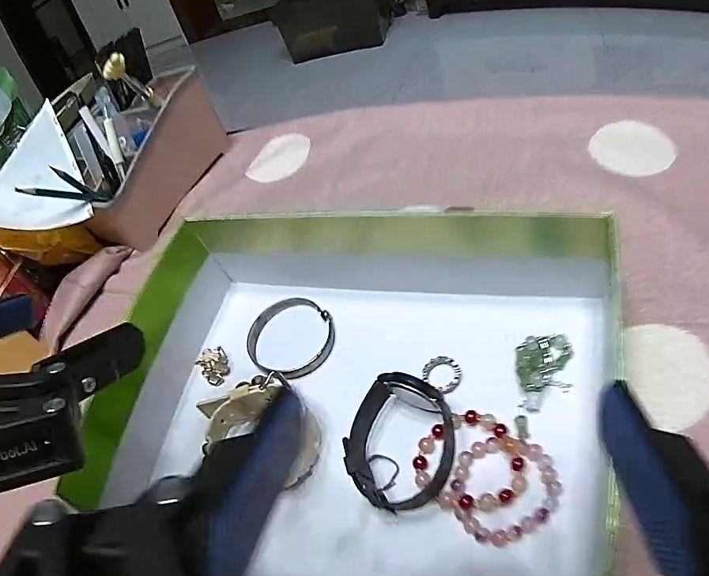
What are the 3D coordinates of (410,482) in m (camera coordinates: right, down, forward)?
(0.026, 0.103, 0.242)

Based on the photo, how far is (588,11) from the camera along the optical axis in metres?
1.352

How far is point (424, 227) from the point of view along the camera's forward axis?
0.853 feet

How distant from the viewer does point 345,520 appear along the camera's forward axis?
24.1 centimetres

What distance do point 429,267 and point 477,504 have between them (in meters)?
0.138

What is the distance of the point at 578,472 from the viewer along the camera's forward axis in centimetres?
21.2

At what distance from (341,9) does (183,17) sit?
1.305m

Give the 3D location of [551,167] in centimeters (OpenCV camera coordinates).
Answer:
(15.0, -9.3, 34.6)

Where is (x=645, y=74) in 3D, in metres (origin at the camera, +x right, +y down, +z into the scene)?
(0.776, -0.593, 1.069)

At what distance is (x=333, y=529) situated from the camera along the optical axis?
239 millimetres

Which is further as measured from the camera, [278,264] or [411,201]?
[411,201]

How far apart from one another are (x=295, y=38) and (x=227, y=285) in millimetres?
1540

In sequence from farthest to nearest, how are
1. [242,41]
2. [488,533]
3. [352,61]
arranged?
1. [242,41]
2. [352,61]
3. [488,533]

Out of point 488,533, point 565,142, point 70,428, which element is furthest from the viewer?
point 565,142

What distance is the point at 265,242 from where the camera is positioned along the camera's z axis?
1.041 feet

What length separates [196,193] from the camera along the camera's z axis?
48.5 centimetres

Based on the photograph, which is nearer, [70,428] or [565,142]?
[70,428]

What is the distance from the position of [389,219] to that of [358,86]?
1296 mm

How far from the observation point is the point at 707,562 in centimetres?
5.0

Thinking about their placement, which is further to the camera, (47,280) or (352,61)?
(352,61)

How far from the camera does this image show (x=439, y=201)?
14.22 inches

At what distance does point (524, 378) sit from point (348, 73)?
4.801ft

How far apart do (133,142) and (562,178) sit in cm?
42.5
